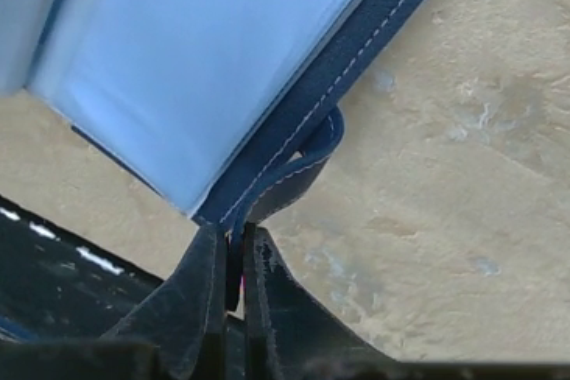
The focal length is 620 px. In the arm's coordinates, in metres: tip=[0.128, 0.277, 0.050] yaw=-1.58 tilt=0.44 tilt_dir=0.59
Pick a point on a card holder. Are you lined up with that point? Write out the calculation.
Card holder: pixel (235, 153)
Going straight down, the gripper lands at: (255, 200)
Error right in the image ~ -0.005 m
Error up in the image ~ 0.013 m
Image right, in the arm's axes = (cos(yaw), sin(yaw)) = (cos(-1.58), sin(-1.58)) = (-0.009, -1.000)
Image up, in the arm's axes = (-sin(yaw), cos(yaw)) = (1.000, -0.009)
Move = error right * image right + error up * image up = -0.005 * (-0.009, -1.000) + 0.013 * (1.000, -0.009) = (0.013, 0.005) m
New position = tip + move = (0.128, 0.277) + (0.013, 0.005) = (0.141, 0.282) m
Length of the move = sqrt(0.013**2 + 0.005**2) = 0.014 m
Lined up (within 0.02 m)? 0.014 < 0.02, so yes
